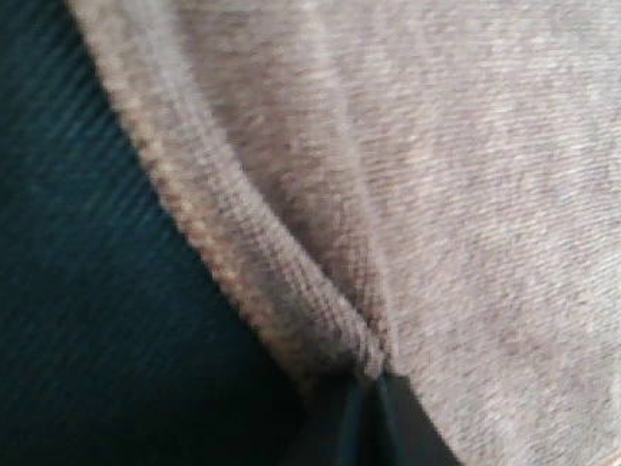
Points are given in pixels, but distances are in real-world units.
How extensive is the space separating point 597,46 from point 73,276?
0.408 feet

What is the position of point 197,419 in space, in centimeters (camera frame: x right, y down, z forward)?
(-1.7, 2.8, 10.9)

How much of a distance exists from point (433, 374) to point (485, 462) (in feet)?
0.10

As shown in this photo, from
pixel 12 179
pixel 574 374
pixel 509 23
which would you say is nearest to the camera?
pixel 12 179

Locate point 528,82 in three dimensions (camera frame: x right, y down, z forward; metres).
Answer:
(0.045, -0.031, 0.146)

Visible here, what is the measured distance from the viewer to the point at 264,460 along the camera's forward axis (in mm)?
117

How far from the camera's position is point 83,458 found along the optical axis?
99mm

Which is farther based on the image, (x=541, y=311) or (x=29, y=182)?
(x=541, y=311)

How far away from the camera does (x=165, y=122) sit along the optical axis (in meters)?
0.10

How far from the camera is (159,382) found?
10.5cm

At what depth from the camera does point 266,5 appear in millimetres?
108

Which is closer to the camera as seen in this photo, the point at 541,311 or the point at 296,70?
the point at 296,70

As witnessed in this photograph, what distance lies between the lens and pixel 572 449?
17.2cm

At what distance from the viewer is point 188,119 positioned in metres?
0.10

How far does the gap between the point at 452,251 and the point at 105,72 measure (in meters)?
0.07

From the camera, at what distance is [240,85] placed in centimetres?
10.8

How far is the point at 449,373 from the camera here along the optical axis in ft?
0.47

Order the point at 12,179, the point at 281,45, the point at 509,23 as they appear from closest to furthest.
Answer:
the point at 12,179 < the point at 281,45 < the point at 509,23

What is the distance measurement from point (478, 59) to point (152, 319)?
0.257 feet

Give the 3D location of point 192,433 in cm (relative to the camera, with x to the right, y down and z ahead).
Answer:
(-1.8, 3.0, 10.9)

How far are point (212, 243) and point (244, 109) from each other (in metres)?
0.02

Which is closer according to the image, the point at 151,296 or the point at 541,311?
the point at 151,296

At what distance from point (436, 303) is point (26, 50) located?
84 mm
